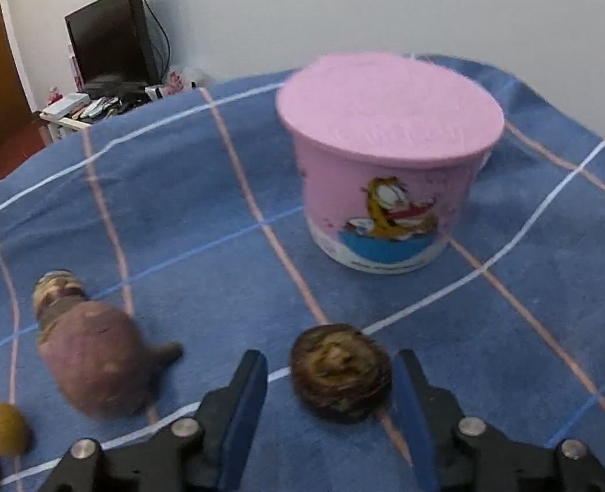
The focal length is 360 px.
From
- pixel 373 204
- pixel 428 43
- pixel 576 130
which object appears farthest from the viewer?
pixel 428 43

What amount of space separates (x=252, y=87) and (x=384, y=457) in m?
0.23

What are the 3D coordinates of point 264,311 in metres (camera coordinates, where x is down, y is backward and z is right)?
(0.031, -0.169, -0.019)

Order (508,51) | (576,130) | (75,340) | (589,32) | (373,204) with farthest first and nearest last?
(508,51) > (589,32) > (576,130) > (373,204) > (75,340)

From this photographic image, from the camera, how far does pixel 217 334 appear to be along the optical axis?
0.529 ft

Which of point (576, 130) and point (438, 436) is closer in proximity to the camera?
point (438, 436)

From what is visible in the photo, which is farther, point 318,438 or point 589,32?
point 589,32

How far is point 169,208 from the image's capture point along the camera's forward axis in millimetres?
209

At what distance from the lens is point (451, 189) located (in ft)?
0.45

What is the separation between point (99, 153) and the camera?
20.0 centimetres

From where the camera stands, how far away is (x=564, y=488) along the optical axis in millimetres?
45

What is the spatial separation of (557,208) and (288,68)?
1.02 metres

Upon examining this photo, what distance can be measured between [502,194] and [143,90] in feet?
4.67

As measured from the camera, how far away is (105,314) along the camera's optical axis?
4.87 inches

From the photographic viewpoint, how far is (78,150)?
0.20 meters

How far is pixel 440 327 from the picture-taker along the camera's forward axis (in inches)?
6.09

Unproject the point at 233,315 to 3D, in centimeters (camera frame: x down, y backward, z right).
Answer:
(3.3, -16.8, -3.4)

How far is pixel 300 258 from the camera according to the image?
0.631 feet

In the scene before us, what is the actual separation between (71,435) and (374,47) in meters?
0.96

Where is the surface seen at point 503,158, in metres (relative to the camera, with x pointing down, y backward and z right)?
(-0.058, -0.197, 0.127)

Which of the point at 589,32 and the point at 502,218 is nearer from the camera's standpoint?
the point at 502,218

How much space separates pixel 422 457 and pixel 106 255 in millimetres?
204

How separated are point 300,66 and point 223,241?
0.95 meters
